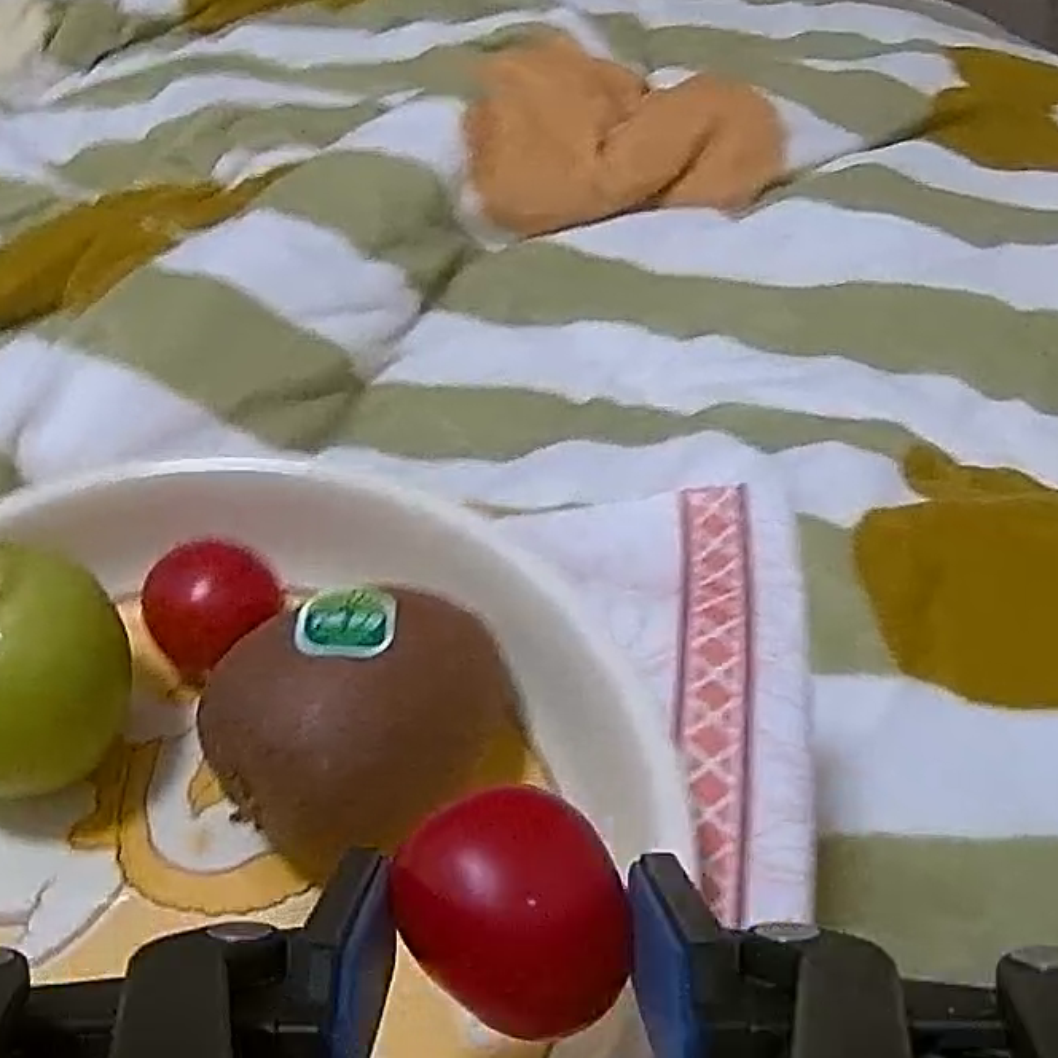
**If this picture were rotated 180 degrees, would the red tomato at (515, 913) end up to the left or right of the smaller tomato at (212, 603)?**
Left

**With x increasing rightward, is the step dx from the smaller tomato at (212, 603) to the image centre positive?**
Yes

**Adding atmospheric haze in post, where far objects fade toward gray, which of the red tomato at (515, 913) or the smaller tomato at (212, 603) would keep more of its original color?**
The red tomato

